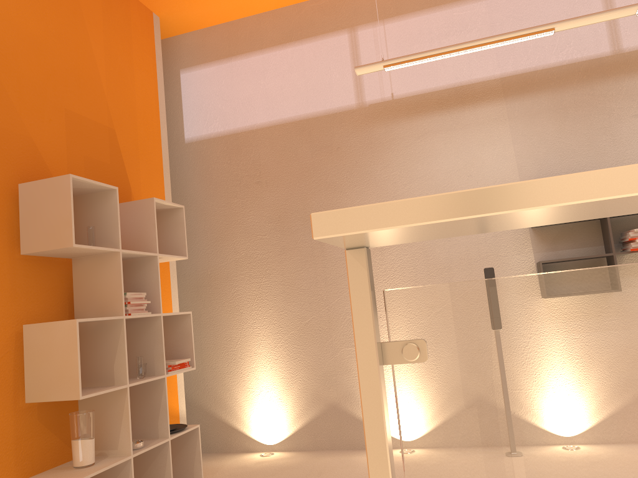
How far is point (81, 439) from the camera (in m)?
2.99
